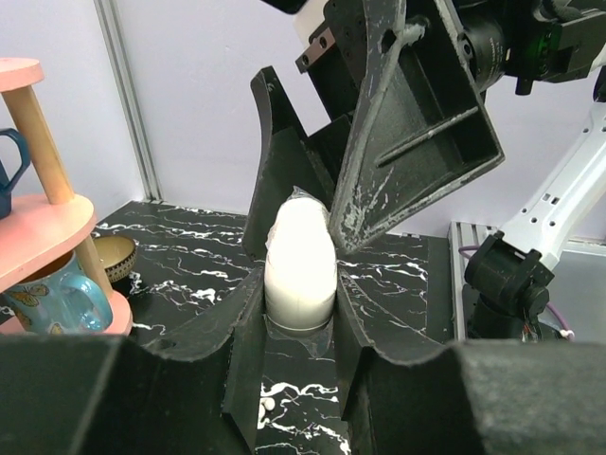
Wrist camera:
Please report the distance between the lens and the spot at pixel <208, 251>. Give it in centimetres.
71.1 cm
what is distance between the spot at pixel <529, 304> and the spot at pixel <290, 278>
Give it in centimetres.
39.9 cm
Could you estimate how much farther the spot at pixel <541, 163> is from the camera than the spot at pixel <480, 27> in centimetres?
46.5 cm
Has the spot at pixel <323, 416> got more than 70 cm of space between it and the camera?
No
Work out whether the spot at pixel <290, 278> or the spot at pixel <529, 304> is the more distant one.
The spot at pixel <529, 304>
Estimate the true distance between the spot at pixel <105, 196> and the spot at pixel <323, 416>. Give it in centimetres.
69.2 cm
